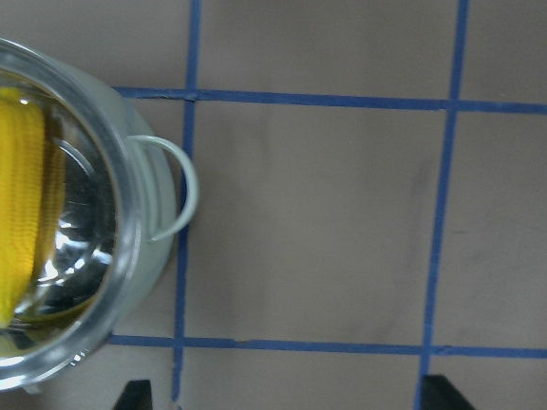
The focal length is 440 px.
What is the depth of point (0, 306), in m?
0.342
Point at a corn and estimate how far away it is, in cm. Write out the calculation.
Location: (15, 179)
Edge pixels: (12, 317), (18, 91)
Span in pixels = √((18 - 12)² + (317 - 91)²) = 226 px
Physical span ≈ 17.5 cm
Distance from the camera = focal length × physical span / span in pixels = 440 × 17.5 / 226 = 34.1 cm
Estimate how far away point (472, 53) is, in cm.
39.8
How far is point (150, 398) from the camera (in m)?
0.143
